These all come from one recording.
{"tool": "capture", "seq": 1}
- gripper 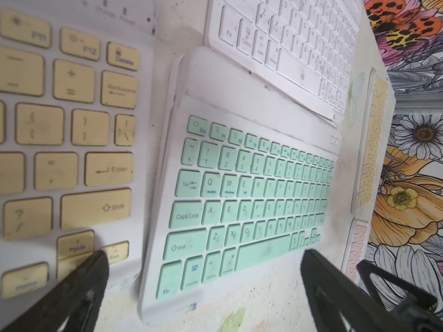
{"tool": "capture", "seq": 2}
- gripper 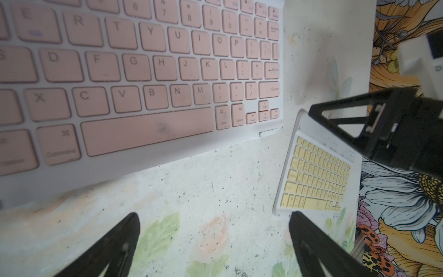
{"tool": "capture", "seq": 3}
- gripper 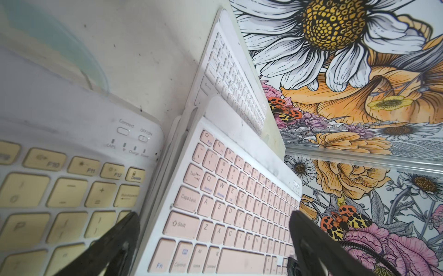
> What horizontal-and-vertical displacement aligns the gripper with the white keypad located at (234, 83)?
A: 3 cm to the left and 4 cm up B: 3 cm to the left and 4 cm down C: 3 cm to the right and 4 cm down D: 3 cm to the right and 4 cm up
D
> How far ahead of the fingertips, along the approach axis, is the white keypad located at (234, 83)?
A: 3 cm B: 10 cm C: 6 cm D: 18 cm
D
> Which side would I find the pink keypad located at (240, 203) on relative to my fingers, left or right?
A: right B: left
A
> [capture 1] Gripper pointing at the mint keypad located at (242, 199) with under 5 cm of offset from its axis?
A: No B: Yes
B
